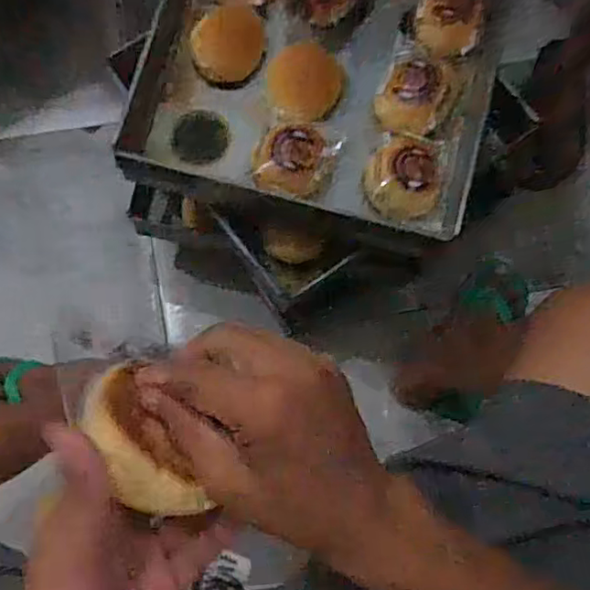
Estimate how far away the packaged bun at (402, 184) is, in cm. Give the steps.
Edges: (402, 136), (402, 223)
Physical size ≈ 10.5 cm
Apparent size = 223 - 136 = 87 px
Focal length ≈ 600 px
Depth = focal length * physical size / apparent size = 600 * 10.5 / 87 = 72.4 cm
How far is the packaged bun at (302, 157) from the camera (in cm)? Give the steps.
Edges: (251, 161), (337, 161)
Physical size ≈ 10.5 cm
Apparent size = 337 - 251 = 86 px
Depth = focal length * physical size / apparent size = 600 * 10.5 / 86 = 73.3 cm
